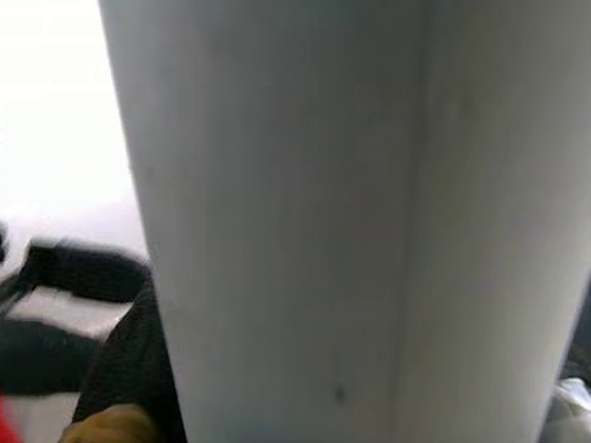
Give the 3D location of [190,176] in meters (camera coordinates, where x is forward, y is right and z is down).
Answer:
(0.052, -0.011, -0.005)

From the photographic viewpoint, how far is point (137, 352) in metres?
0.070

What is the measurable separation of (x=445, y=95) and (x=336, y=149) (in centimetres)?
1.1

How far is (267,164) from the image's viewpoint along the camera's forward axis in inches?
1.86

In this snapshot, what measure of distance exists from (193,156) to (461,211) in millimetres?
27

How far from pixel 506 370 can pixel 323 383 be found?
0.021 m

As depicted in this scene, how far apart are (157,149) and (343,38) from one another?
0.076 feet

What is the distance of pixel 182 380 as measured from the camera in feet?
0.211

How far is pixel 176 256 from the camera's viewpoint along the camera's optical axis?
0.058 metres

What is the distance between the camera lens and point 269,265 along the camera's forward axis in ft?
0.170

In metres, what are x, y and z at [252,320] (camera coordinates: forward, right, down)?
(0.055, -0.005, 0.011)

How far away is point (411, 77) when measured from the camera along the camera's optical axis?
0.142ft

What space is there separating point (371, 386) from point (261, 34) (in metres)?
0.039

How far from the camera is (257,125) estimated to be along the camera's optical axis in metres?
0.046

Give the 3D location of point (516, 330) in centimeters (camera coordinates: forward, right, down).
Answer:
(5.6, 2.5, 1.2)

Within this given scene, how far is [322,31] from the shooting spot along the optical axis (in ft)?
0.138

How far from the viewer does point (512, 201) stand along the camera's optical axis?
0.049 meters
